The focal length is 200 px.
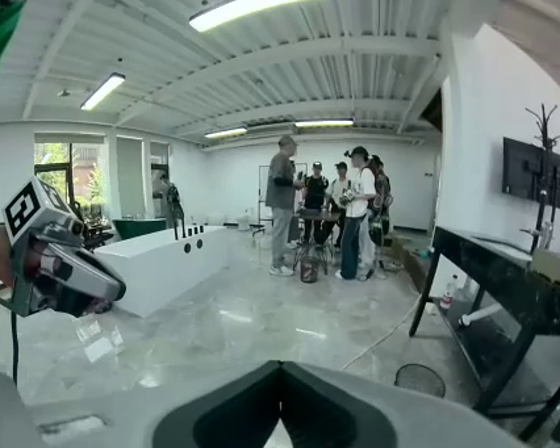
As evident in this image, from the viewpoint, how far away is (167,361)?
948 millimetres

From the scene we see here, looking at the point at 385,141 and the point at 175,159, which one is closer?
the point at 385,141

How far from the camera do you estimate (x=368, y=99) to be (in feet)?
10.45

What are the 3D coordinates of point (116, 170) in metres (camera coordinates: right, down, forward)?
(-3.449, -1.285, 3.586)

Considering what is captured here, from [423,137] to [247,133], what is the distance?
12.996 feet

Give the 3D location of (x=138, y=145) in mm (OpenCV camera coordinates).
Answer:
(-3267, -1966, 4089)

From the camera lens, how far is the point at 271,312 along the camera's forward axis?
1.58 meters

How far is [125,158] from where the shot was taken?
150.06 inches

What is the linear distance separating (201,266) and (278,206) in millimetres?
1107

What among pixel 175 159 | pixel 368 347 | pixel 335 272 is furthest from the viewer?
pixel 175 159

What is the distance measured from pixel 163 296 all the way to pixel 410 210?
16.823 ft

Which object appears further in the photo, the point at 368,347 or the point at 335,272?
the point at 335,272

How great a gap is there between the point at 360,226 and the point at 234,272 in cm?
167.0

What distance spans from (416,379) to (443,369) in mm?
504

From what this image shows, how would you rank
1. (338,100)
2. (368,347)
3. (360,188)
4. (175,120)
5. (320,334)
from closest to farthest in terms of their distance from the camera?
(368,347)
(320,334)
(360,188)
(338,100)
(175,120)

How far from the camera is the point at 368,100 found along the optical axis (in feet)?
10.48

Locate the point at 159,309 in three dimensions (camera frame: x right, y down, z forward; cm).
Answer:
(-110.2, 73.4, 152.2)

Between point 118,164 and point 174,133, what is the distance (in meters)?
1.54

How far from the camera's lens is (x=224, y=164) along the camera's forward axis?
5.18 m

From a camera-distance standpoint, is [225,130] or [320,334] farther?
[225,130]

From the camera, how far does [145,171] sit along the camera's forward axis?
14.077ft

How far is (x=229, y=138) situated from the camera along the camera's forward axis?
16.232 feet

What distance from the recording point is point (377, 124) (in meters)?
4.06
